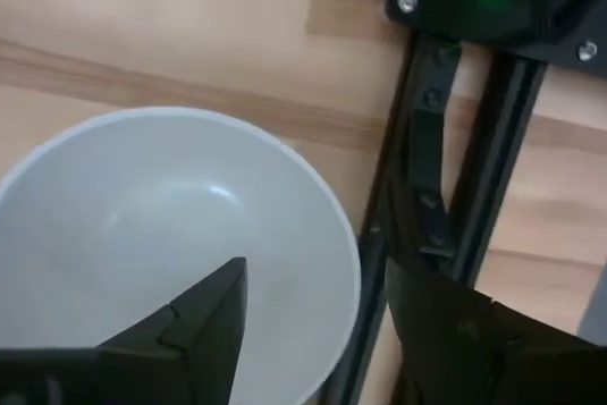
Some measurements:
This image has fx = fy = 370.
To bring the tool in line with the glossy white bowl @ [145, 227], nudge it left.
